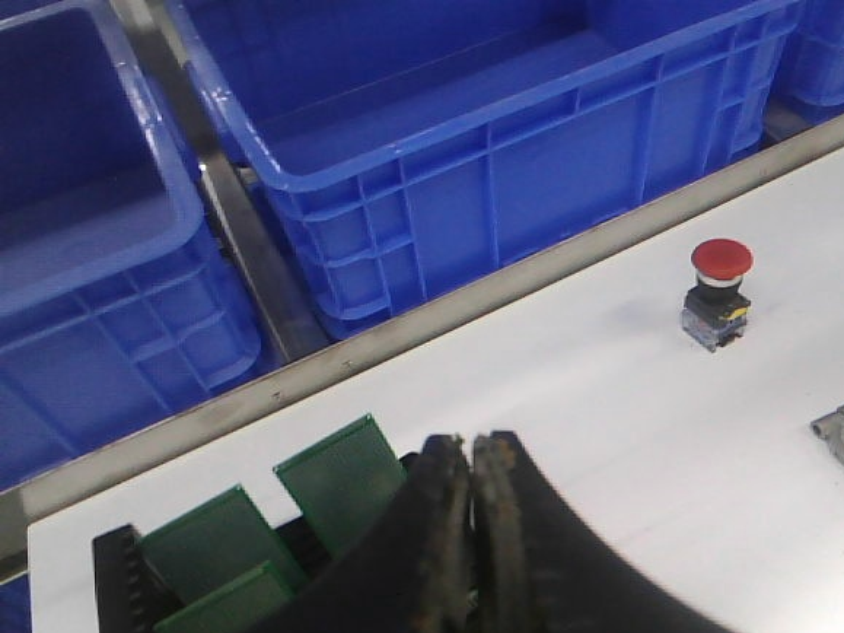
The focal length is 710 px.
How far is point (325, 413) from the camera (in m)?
0.535
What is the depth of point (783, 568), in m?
0.404
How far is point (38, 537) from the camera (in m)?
0.491
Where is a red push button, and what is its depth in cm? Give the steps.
Location: (720, 258)
Endpoints: (691, 259), (752, 259)
Size in the image = 752 - 691 = 61 px
Real size ≈ 3.9 cm
Depth = focal length × real size / size in the image = 710 × 3.9 / 61 = 45.4 cm
